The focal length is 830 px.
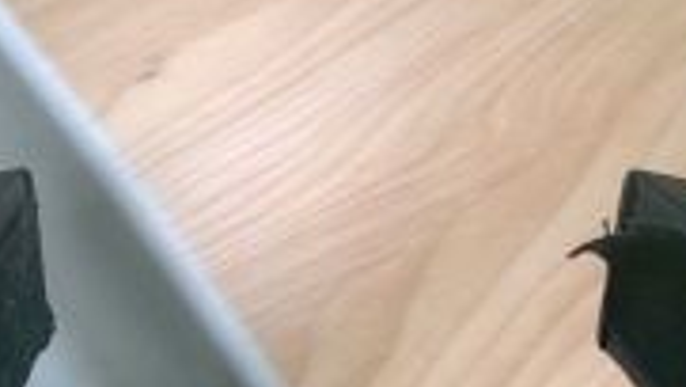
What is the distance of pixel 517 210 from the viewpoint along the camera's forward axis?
27.2cm

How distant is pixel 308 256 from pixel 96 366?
0.07 meters

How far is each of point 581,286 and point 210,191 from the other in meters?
0.12

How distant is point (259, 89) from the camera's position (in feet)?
0.90

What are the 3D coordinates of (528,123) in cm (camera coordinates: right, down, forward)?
(6.3, -2.4, 28.9)

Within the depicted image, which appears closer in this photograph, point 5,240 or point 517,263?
point 5,240

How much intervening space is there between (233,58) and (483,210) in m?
0.10

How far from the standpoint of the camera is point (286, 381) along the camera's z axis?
228 millimetres

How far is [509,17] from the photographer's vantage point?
0.31m

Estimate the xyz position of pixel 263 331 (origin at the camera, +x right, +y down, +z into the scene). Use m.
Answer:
(-0.023, 0.040, 0.234)

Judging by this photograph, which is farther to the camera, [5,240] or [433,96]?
[433,96]

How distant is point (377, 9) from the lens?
0.30 metres

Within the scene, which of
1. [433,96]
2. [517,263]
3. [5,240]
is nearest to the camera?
[5,240]

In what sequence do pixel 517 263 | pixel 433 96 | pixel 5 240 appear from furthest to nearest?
1. pixel 433 96
2. pixel 517 263
3. pixel 5 240

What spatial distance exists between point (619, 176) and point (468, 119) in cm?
5.5

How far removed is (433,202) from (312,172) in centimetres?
4.0

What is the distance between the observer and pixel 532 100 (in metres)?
0.29

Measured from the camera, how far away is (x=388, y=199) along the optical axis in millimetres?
264

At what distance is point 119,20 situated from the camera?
0.27 metres

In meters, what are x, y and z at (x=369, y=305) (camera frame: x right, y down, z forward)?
(0.007, 0.033, 0.245)

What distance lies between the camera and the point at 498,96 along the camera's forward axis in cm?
29.2

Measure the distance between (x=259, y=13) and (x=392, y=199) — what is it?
3.21 inches
